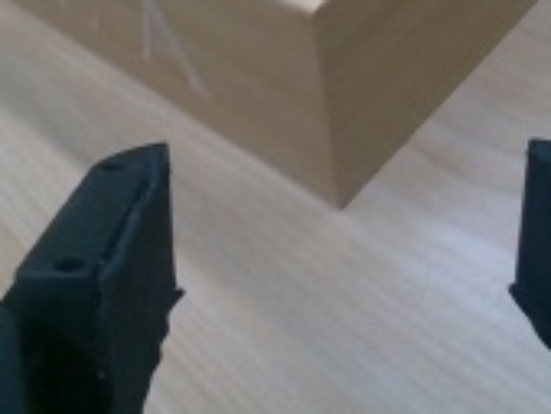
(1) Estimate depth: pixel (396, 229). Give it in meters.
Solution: That's 0.200 meters.
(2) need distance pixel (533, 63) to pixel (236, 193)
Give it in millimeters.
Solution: approx 106 millimeters
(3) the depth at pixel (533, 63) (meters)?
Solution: The depth is 0.227 meters.
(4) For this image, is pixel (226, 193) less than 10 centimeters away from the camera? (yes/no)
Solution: No
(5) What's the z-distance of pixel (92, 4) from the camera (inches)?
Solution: Close to 8.9 inches.
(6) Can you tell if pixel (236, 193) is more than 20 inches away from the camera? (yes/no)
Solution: No
